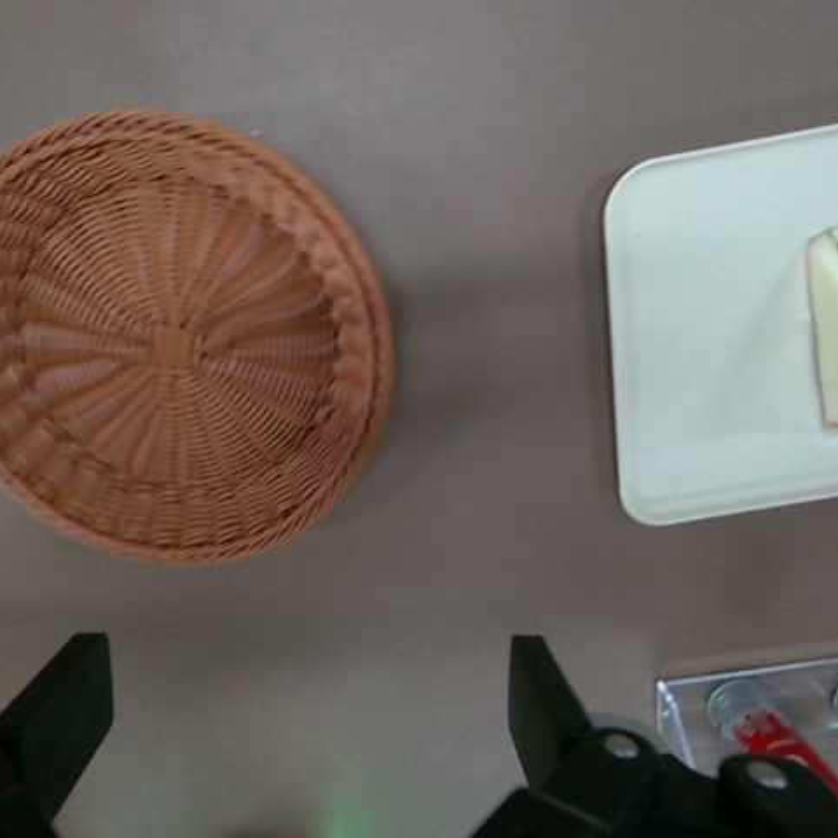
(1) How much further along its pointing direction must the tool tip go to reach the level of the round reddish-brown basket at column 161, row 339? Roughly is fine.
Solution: About 32 cm.
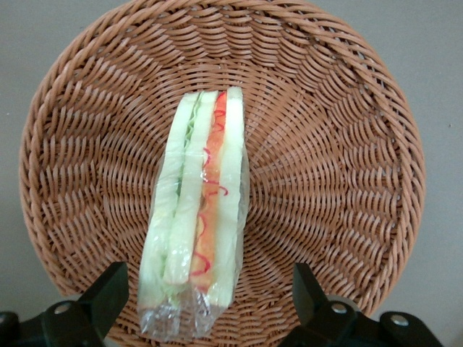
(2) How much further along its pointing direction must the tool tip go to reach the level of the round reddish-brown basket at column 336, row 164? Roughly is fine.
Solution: About 8 cm.
